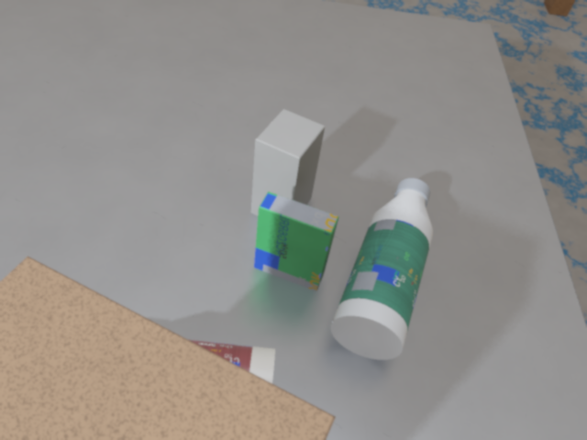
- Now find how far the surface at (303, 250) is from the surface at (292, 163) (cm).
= 6.8
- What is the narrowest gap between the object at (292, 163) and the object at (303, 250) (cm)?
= 3.2
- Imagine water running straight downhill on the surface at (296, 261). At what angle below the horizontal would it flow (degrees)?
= 90
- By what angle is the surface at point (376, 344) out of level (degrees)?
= 90
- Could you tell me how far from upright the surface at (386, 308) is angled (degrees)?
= 77
